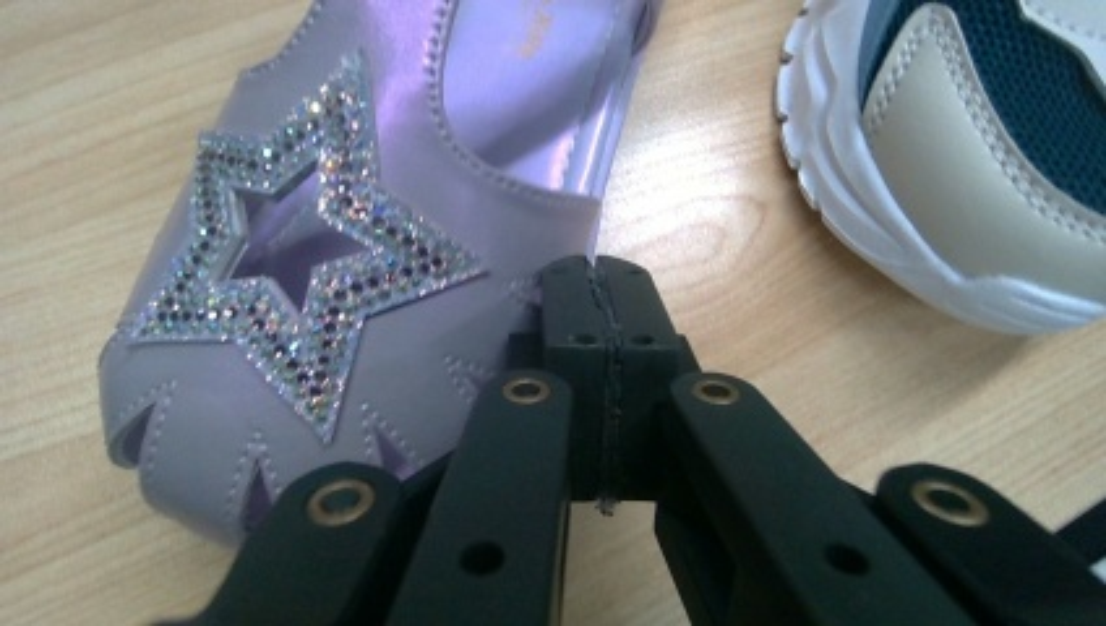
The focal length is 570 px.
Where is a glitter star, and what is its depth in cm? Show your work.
Pixel: (220, 301)
Endpoints: (199, 155), (377, 313)
Apparent size = √((377 - 199)² + (313 - 155)²) = 238 px
Actual size ≈ 3.7 cm
Distance from the camera = focal length · actual size / apparent size = 570 · 3.7 / 238 = 8.9 cm
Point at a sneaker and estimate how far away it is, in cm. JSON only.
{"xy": [942, 95], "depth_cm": 10.9}
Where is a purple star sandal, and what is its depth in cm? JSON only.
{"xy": [400, 168], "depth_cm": 8.9}
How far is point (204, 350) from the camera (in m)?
0.087
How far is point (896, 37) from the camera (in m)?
0.117
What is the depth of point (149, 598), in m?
0.106
